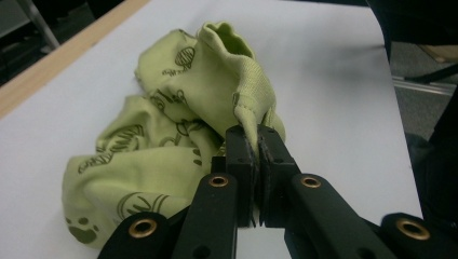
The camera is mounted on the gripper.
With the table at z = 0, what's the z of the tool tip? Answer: 13 centimeters.
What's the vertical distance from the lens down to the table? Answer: 22 centimeters.
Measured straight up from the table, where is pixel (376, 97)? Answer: 0 centimeters.
